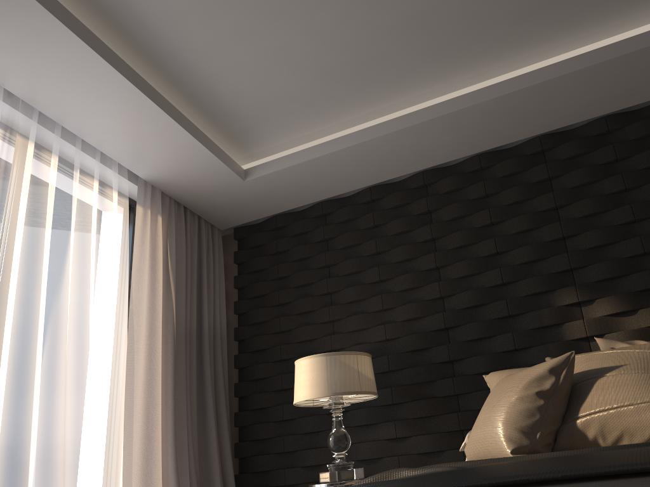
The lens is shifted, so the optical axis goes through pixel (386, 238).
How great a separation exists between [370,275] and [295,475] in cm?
136

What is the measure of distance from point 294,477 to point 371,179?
2016mm

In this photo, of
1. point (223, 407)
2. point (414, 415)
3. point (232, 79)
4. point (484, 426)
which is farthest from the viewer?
point (223, 407)

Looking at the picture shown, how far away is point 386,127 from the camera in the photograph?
11.1ft

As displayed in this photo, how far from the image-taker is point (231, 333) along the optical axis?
13.8 feet

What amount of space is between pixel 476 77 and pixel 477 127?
0.31 m

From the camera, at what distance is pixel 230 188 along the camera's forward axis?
3.79 m

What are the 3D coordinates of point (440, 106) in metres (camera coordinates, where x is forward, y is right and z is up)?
(3.26, 0.32, 0.77)

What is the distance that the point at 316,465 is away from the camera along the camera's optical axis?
350cm

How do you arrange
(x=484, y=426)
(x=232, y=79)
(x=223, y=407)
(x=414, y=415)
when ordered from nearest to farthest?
(x=484, y=426) → (x=232, y=79) → (x=414, y=415) → (x=223, y=407)

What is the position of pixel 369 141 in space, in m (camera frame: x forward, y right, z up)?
(3.42, -0.10, 0.59)

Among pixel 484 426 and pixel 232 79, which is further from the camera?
pixel 232 79

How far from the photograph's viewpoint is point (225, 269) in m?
4.40

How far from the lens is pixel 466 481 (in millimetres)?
1310

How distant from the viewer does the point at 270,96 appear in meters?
3.21

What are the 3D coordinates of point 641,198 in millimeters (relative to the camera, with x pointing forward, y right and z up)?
(3205, 1464, 225)

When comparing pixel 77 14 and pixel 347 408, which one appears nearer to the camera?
pixel 77 14

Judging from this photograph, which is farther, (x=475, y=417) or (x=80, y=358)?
(x=475, y=417)

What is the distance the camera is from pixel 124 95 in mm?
2788

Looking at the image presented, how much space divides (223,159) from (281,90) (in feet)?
2.10

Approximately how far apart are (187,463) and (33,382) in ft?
3.76

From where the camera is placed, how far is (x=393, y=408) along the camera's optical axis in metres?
3.45

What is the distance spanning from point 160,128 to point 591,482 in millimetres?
2772
